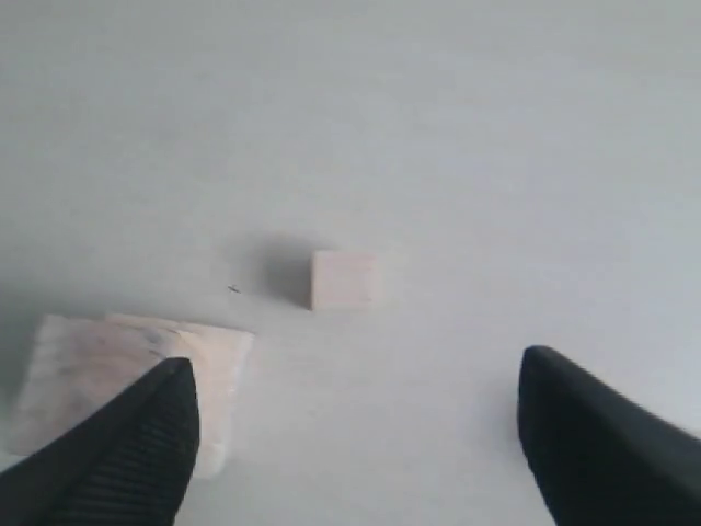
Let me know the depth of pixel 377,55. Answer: The camera is 43cm from pixel 377,55.
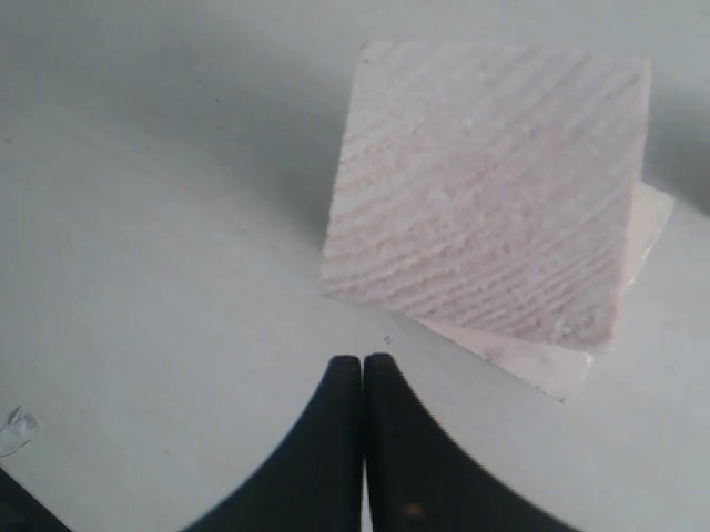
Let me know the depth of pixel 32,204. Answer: The camera is 35cm from pixel 32,204.
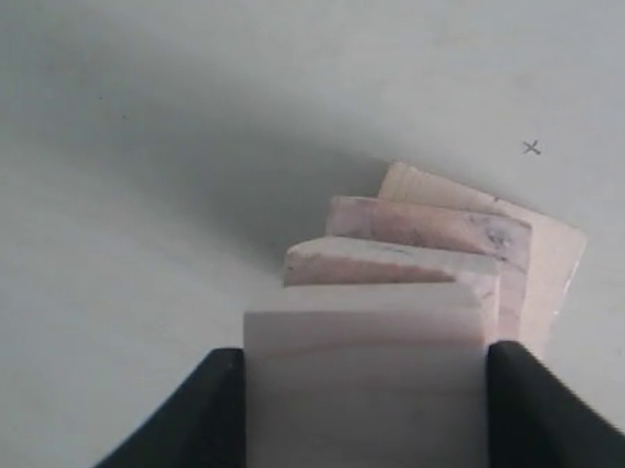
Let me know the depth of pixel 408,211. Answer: The camera is 20cm from pixel 408,211.
